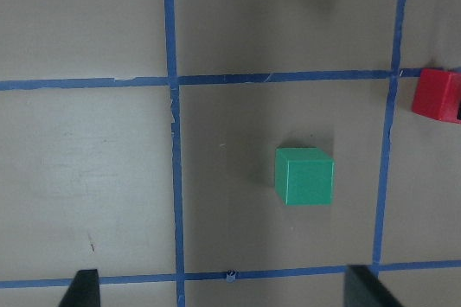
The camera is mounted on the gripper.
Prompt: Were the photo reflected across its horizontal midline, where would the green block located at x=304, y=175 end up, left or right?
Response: Right.

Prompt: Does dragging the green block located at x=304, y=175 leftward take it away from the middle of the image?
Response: No.

